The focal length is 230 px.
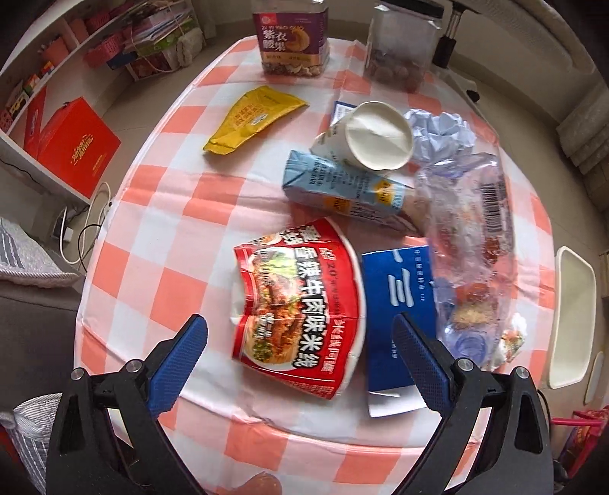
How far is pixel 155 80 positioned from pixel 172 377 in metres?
1.287

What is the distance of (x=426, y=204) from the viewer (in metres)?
0.159

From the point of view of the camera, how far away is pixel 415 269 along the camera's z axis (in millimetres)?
159

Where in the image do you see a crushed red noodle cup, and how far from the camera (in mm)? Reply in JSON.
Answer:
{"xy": [301, 308], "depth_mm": 147}

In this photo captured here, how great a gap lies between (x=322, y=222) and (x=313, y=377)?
125mm

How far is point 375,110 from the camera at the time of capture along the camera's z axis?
0.471ft

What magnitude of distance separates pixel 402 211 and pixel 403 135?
5.9 centimetres

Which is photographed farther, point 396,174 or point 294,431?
point 396,174

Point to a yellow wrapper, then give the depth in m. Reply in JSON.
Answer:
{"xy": [251, 118], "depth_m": 0.244}

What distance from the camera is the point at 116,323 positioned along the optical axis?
0.640 feet

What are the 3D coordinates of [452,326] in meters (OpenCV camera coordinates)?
(0.142, 0.069, 0.177)

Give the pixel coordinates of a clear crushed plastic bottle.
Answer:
[468, 244]

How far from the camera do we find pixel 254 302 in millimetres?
139

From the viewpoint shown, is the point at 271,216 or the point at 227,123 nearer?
the point at 271,216

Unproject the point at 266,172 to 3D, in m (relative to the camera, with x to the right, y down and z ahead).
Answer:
(-0.034, -0.082, 0.230)

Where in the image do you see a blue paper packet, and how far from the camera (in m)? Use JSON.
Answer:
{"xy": [396, 305], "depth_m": 0.153}

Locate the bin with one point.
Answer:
[571,316]

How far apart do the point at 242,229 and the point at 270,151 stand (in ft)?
0.308

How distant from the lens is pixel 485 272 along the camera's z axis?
17.6 cm

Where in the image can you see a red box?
(76,149)

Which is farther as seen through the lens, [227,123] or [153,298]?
[227,123]

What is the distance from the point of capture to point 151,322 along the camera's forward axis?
0.195 metres

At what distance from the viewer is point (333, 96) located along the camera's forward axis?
0.847ft
